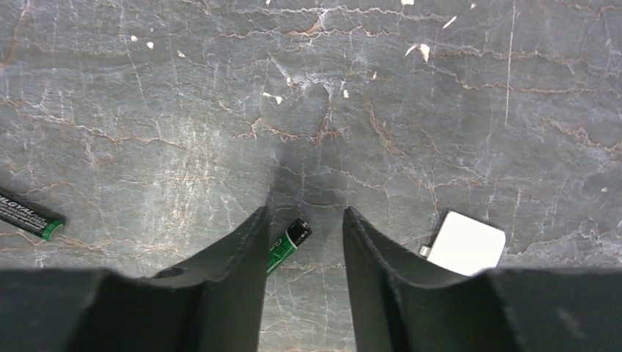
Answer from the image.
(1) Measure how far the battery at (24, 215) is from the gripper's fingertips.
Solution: ~130 mm
